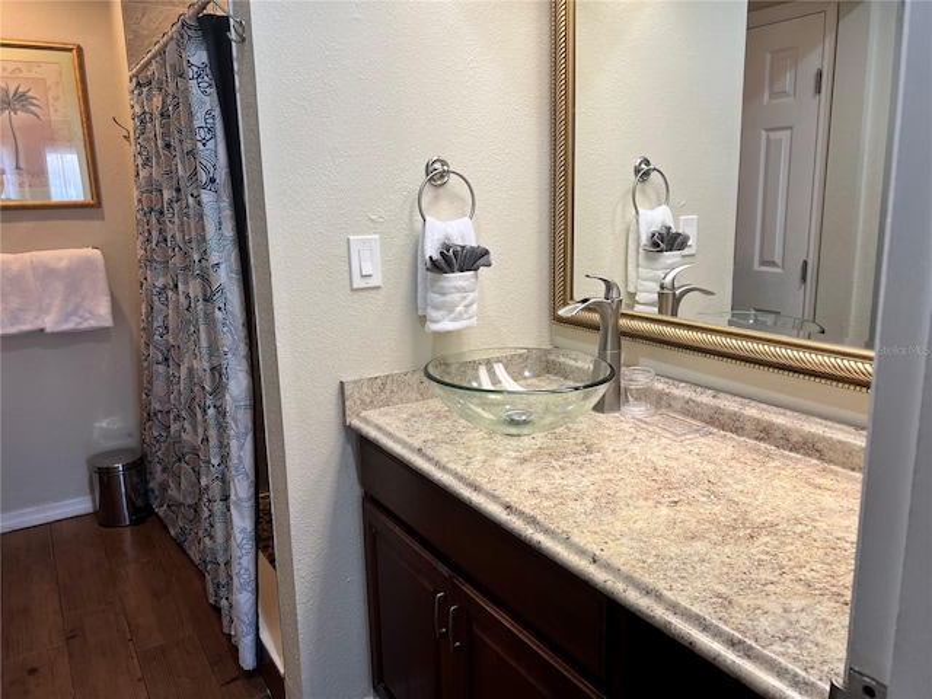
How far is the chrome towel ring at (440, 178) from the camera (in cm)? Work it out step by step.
Opposite edges: (426, 163), (426, 219)
Real span ≈ 13.0 cm
Span in pixels = 219 − 163 = 56 px
Focal length ≈ 690 px
Depth = focal length × real span ÷ span in pixels = 690 × 13.0 ÷ 56 = 160.2 cm
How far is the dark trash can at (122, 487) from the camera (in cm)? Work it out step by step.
Opposite edges: (118, 448), (118, 527)
Real span ≈ 32.8 cm
Span in pixels = 527 − 448 = 79 px
Depth = focal length × real span ÷ span in pixels = 690 × 32.8 ÷ 79 = 286.5 cm
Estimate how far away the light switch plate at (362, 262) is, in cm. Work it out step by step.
Opposite edges: (363, 235), (365, 289)
Real span ≈ 11.9 cm
Span in pixels = √((365 − 363)² + (289 − 235)²) = 54 px
Depth = focal length × real span ÷ span in pixels = 690 × 11.9 ÷ 54 = 152.1 cm
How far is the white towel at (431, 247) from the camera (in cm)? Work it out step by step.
Opposite edges: (473, 224), (416, 304)
Real span ≈ 22.6 cm
Span in pixels = √((473 − 416)² + (304 − 224)²) = 98 px
Depth = focal length × real span ÷ span in pixels = 690 × 22.6 ÷ 98 = 159.1 cm
